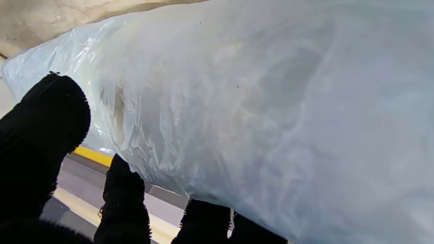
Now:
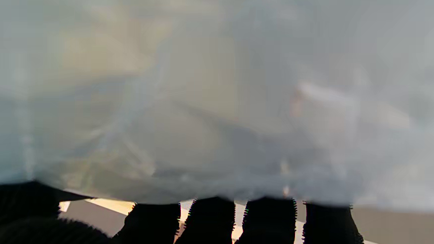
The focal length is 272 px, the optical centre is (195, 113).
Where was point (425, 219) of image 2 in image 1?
out of view
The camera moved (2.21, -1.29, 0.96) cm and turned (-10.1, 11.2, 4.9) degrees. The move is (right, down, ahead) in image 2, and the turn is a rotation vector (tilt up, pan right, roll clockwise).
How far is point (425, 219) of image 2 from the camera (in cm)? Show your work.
Same point in image 1: out of view, so can't triangulate
Estimated depth ≈ 35.2 cm
